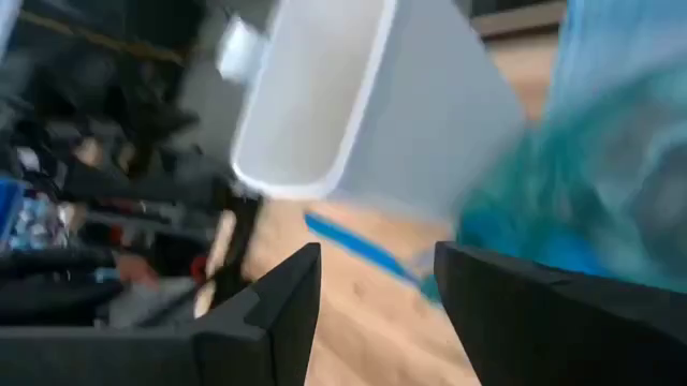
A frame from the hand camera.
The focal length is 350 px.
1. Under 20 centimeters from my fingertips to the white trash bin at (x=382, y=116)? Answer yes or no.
Yes.
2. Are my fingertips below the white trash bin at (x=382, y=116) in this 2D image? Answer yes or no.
Yes.
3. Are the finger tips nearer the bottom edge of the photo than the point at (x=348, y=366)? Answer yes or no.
No.
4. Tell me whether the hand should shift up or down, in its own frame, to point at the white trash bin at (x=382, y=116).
Up.
